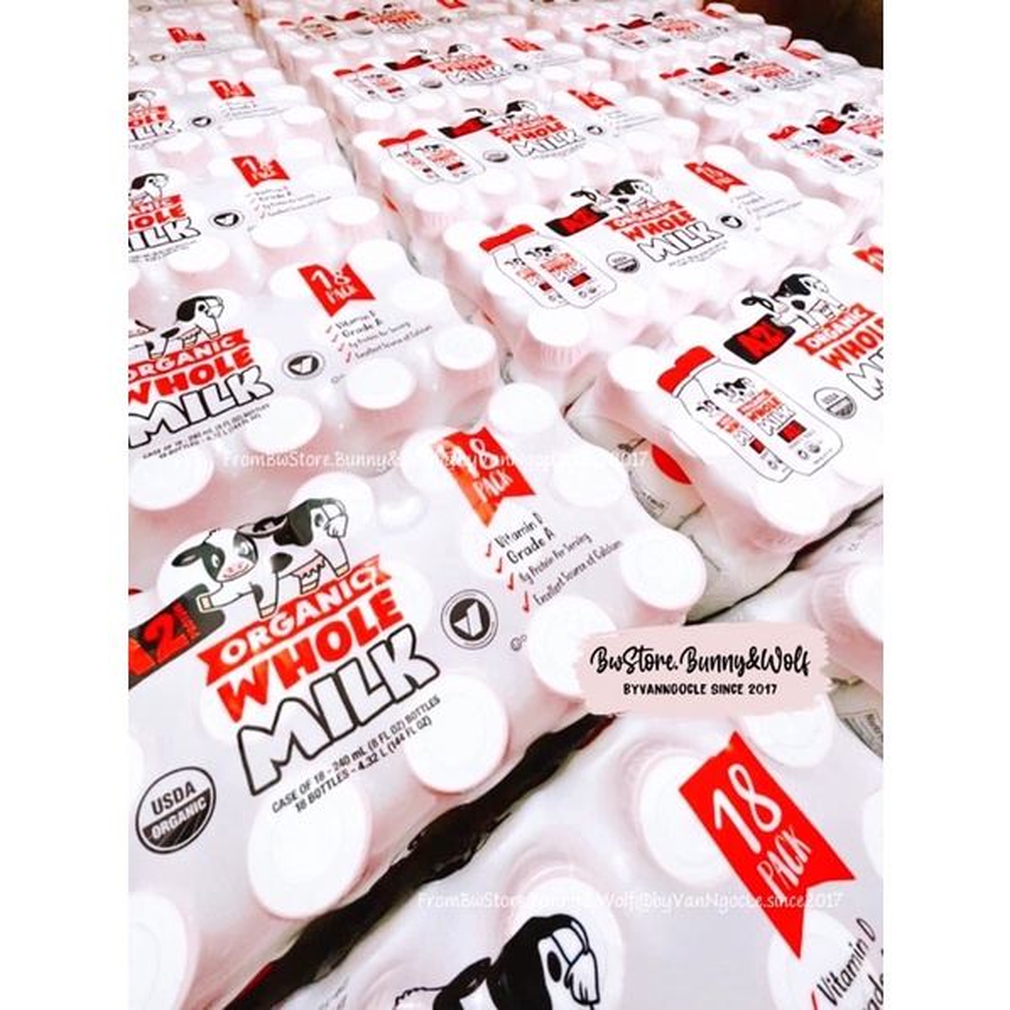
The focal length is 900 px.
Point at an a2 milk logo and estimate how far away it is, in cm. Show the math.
Location: (301, 637)
Edge pixels: (274, 519), (325, 749)
Span in pixels = √((325 - 274)² + (749 - 519)²) = 236 px
Actual span ≈ 6.9 cm
Depth = focal length × actual span / span in pixels = 900 × 6.9 / 236 = 26.3 cm
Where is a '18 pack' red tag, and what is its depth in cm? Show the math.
Location: (762, 836)
Edge pixels: (713, 757), (801, 948)
Span in pixels = √((801 - 713)² + (948 - 757)²) = 210 px
Actual span ≈ 5.9 cm
Depth = focal length × actual span / span in pixels = 900 × 5.9 / 210 = 25.3 cm
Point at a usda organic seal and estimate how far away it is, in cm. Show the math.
Location: (176, 809)
Edge pixels: (146, 847), (205, 772)
Span in pixels = √((205 - 146)² + (847 - 772)²) = 95 px
Actual span ≈ 2.5 cm
Depth = focal length × actual span / span in pixels = 900 × 2.5 / 95 = 23.7 cm
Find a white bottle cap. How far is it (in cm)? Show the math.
Location: (309, 852)
Edge pixels: (260, 904), (362, 792)
Span in pixels = √((362 - 260)² + (904 - 792)²) = 151 px
Actual span ≈ 3.9 cm
Depth = focal length × actual span / span in pixels = 900 × 3.9 / 151 = 23.2 cm
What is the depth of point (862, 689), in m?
0.290
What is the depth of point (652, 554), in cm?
28.8
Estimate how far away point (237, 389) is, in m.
0.325
